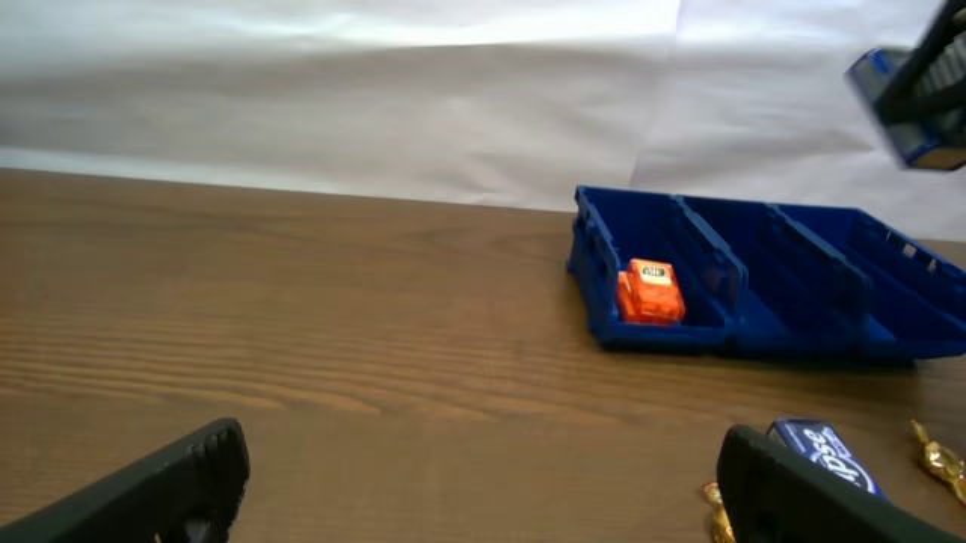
Input: how far is the blue pack away from the gripper tips
In inches, please.
Output: 11.6
Input: does the tray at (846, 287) fall within 7 inches of gripper tips
True or false?
Output: false
Input: gripper pushed 6.6 inches where it points... still short of the orange box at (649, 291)? True or false?
Output: true
